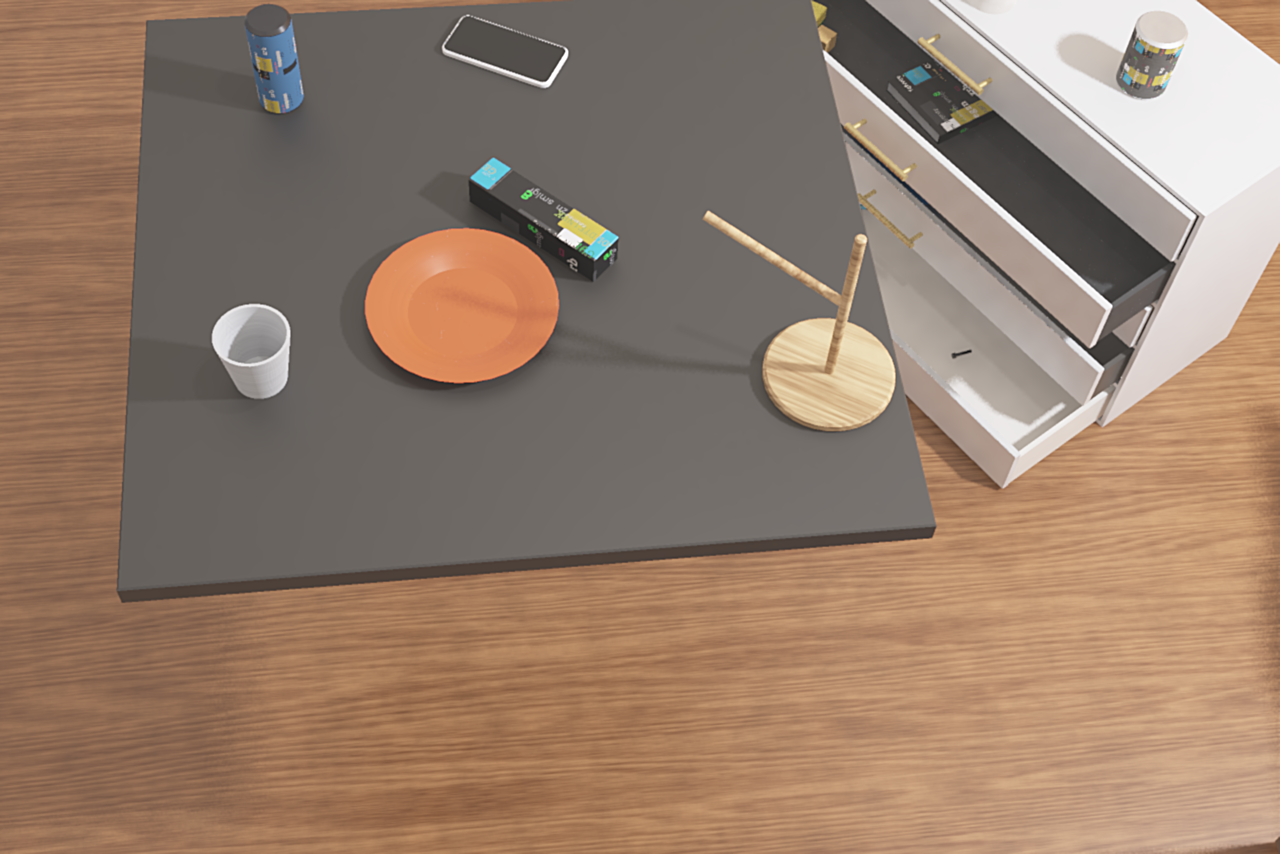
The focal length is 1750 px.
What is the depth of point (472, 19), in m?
2.197
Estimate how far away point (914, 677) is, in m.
2.598
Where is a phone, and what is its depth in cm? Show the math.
Pixel: (505, 51)
Edges: (451, 33), (558, 69)
Apparent size = sqrt((558 - 451)**2 + (69 - 33)**2) = 113 px
Real size ~ 14.5 cm
Depth = focal length * real size / apparent size = 1750 * 14.5 / 113 = 224.6 cm
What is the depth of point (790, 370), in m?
1.917
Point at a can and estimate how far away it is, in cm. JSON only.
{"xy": [274, 58], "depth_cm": 202.6}
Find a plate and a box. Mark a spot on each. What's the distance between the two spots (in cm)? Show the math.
Plate: pixel (462, 305), depth ~ 195.7 cm
Box: pixel (543, 219), depth ~ 198.3 cm
Gap across the image ~ 13.3 cm
Depth gap = 198.3 - 195.7 = 2.6 cm
Straight-line distance = sqrt(gap across the image**2 + depth gap**2) = sqrt(13.3**2 + 2.6**2) = 13.6 cm
